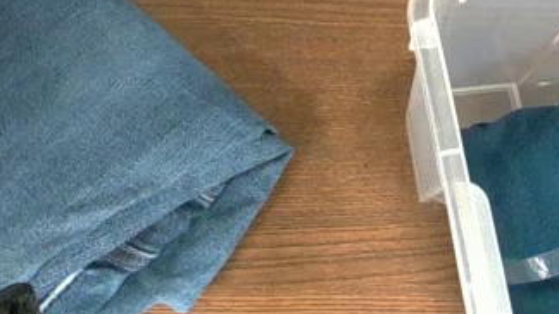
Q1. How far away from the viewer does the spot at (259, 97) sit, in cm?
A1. It's 37.3 centimetres away.

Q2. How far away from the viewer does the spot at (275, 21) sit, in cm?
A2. It's 38.7 centimetres away.

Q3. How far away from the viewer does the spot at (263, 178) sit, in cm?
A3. It's 33.3 centimetres away.

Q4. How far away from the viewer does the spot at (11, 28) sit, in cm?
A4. It's 33.1 centimetres away.

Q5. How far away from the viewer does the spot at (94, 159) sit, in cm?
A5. It's 30.6 centimetres away.

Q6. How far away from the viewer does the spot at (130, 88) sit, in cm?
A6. It's 32.3 centimetres away.

